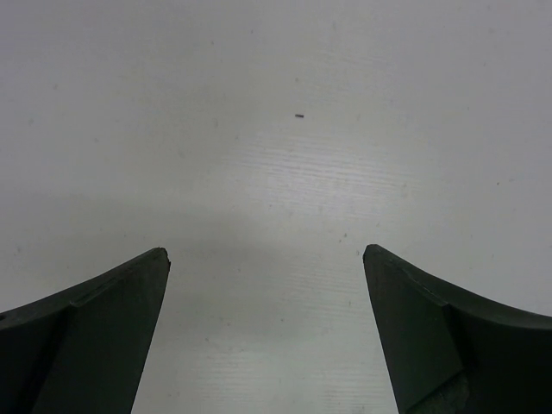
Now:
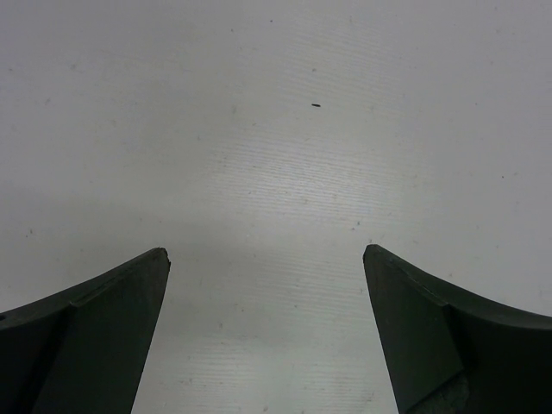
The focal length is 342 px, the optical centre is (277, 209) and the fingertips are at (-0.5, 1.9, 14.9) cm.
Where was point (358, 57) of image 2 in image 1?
[341, 66]
